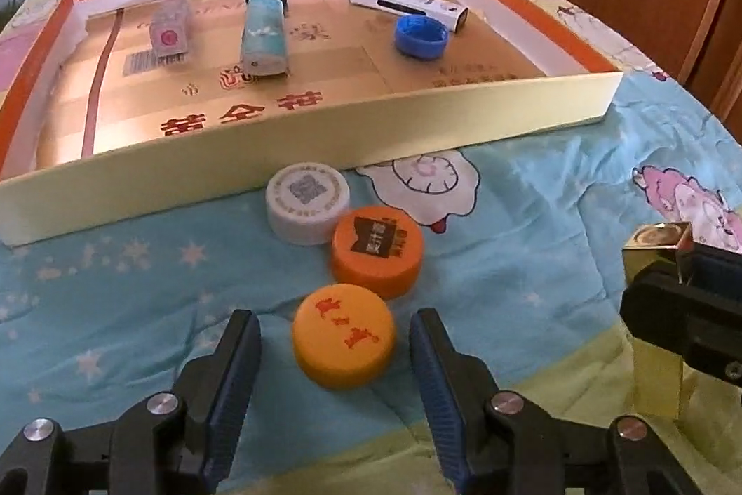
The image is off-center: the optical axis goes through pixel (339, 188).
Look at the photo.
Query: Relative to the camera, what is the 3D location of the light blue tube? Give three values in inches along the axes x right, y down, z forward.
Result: -1.5, -3.3, 8.0
